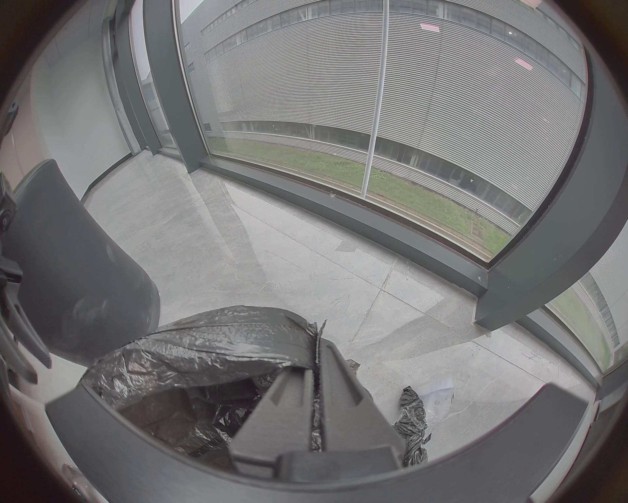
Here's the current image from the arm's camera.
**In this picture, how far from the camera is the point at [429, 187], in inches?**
It's about 13.7 in away.

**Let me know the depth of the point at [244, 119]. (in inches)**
I'd estimate 20.9 in.

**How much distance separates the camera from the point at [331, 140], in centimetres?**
42.4 cm or so.

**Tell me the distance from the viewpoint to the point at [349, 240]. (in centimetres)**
About 46.6 cm.

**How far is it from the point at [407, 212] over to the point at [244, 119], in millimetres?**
That's roughly 680 mm.

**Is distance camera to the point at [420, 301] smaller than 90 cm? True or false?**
true

